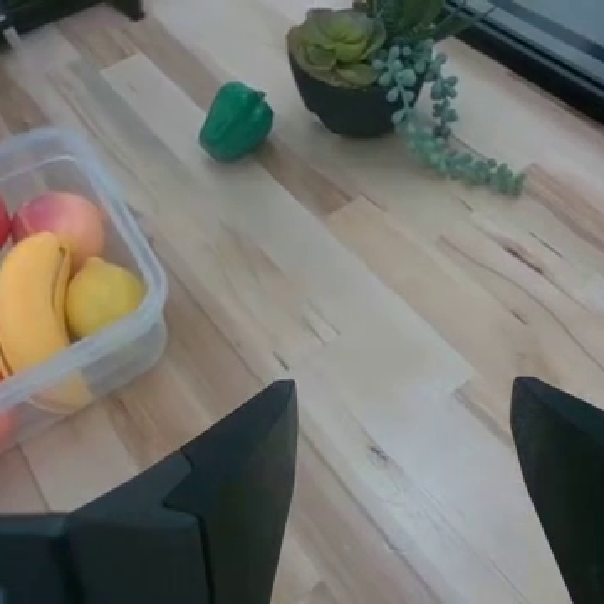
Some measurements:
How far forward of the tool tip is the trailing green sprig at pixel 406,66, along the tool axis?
30.1 cm.
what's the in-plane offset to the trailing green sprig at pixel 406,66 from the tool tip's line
Right 2.4 cm, then up 7.8 cm.
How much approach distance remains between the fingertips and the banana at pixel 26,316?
15.5 cm.
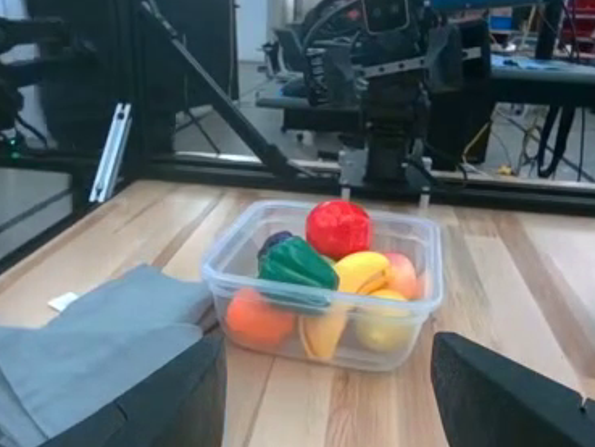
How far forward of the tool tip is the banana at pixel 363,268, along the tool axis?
27.0 cm.
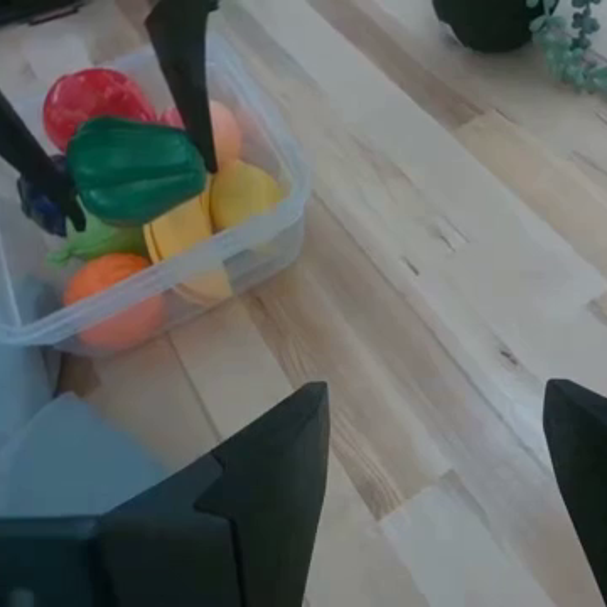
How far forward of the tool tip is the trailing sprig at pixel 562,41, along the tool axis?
31.3 cm.
